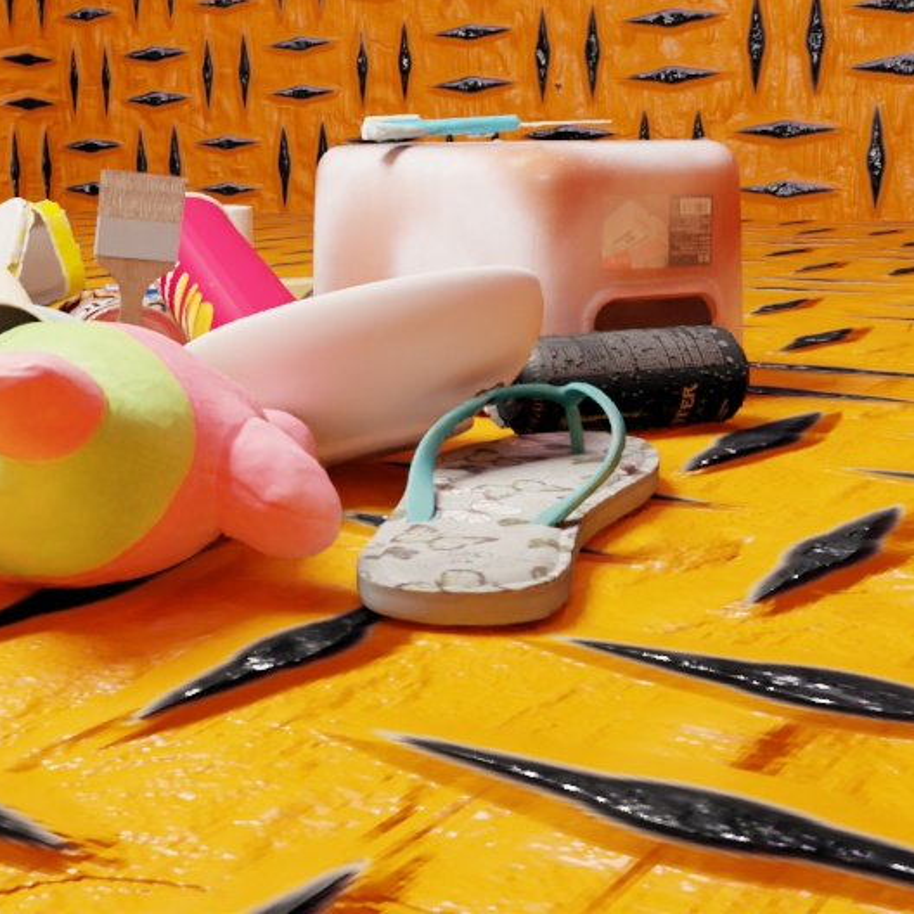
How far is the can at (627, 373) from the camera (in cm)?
83.8
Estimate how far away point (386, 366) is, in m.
0.71
